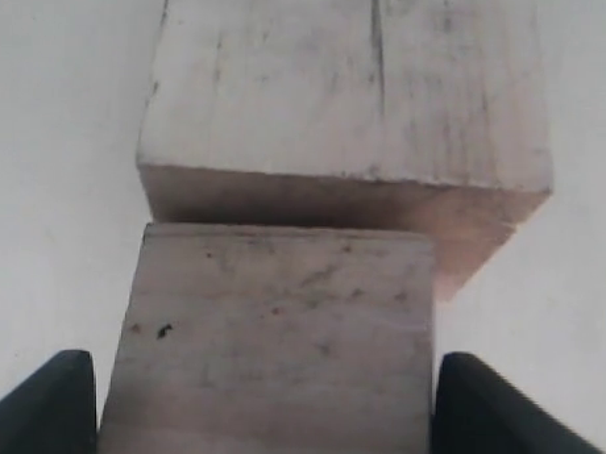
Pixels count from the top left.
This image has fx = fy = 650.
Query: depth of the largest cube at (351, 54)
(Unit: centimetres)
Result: Approximately 12.9 centimetres.
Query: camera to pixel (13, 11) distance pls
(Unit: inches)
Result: Approximately 9.1 inches.
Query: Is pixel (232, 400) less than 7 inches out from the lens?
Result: Yes.
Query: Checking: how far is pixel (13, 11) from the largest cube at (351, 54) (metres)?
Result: Approximately 0.159 metres.
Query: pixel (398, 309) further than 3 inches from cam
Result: Yes.
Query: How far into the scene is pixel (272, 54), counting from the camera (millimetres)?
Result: Approximately 128 millimetres.
